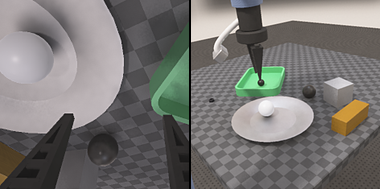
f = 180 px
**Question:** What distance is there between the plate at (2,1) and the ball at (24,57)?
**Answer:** Approximately 52 millimeters

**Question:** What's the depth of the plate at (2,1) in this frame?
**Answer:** Approximately 158 millimeters

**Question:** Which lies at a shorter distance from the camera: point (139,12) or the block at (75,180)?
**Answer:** Point (139,12)

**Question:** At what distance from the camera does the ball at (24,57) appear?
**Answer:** Approximately 145 millimeters

